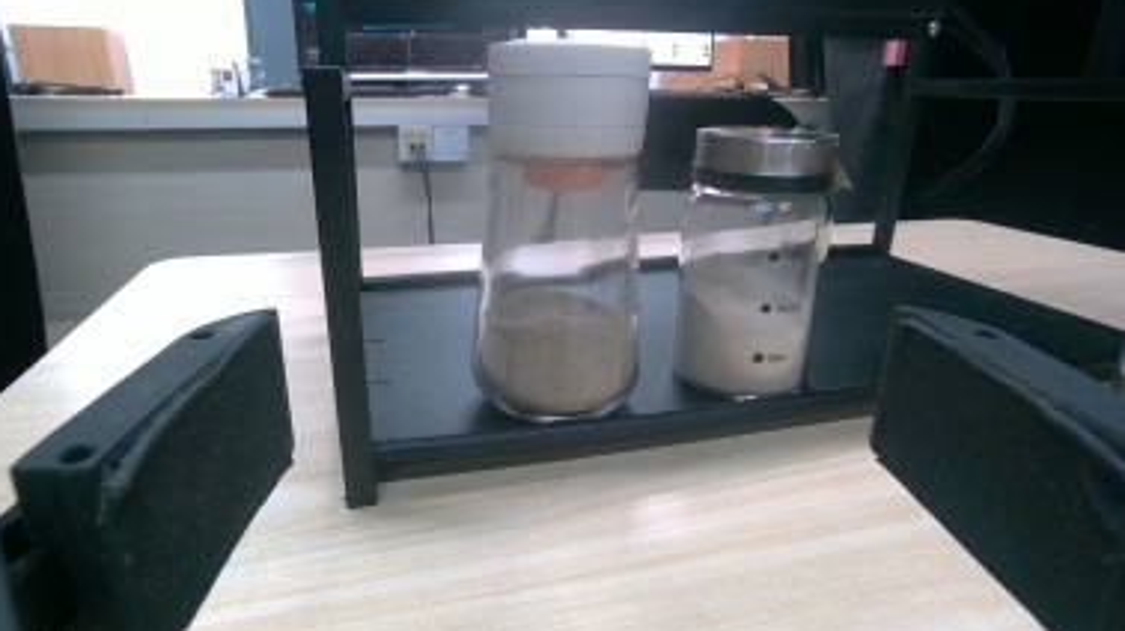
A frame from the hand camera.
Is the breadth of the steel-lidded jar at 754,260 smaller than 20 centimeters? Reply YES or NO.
YES.
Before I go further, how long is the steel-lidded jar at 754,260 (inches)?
I'd say 5 inches.
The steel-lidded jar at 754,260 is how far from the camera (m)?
The depth is 0.30 meters.
